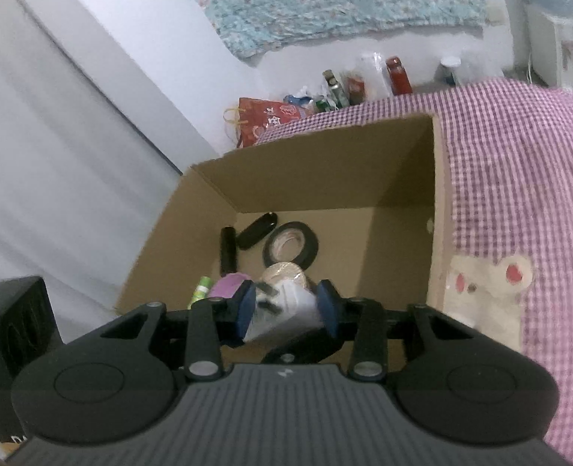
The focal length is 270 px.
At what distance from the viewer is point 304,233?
32.9 centimetres

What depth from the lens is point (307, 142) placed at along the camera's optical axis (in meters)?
0.262

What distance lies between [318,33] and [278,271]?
1.247 metres

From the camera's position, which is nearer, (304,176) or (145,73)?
(304,176)

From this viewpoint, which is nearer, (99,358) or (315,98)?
(99,358)

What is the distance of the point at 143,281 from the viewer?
28.4cm

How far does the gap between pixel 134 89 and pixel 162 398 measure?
119.6cm

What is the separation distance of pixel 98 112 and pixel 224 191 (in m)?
1.057

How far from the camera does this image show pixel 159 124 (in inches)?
40.63

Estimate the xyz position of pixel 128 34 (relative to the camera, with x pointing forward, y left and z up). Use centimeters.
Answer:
(72.2, 60.6, 74.7)

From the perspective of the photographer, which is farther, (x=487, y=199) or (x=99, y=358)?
(x=487, y=199)

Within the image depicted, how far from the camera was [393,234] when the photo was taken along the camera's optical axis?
279 mm

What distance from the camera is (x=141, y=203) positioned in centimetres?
119.6

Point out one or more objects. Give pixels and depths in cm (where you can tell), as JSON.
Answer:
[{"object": "red bag", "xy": [271, 120]}, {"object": "black box", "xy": [13, 329]}, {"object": "purple checked cloth", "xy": [506, 180], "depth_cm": 23.1}]

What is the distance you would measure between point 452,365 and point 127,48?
1.165 meters

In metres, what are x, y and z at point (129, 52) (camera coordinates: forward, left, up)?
(0.741, 0.585, 0.660)

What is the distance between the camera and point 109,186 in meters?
1.049

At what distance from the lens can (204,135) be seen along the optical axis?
1048 millimetres
